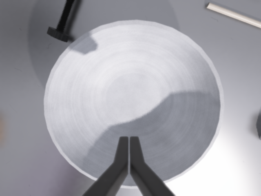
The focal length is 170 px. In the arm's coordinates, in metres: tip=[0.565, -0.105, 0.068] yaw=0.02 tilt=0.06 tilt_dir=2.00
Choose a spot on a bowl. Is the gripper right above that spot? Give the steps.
Bowl: pixel (134, 99)
Going straight down, the gripper lands at: (130, 102)
Offset right in the image ≈ 0.004 m
Offset up in the image ≈ 0.003 m
Image right, in the arm's axes = (cos(yaw), sin(yaw)) = (cos(0.02), sin(0.02)) = (1.000, 0.020)
Image up, in the arm's axes = (-sin(yaw), cos(yaw)) = (-0.020, 1.000)
Move = offset right × image right + offset up × image up = 0.004 × (1.000, 0.020) + 0.003 × (-0.020, 1.000) = (0.004, 0.003) m
Goal = tip + move = (0.565, -0.105) + (0.004, 0.003) = (0.569, -0.102) m
Distance to move = √(0.004² + 0.003²) = 0.005 m
Lined up (within 0.02 m)? 0.005 < 0.02, so yes
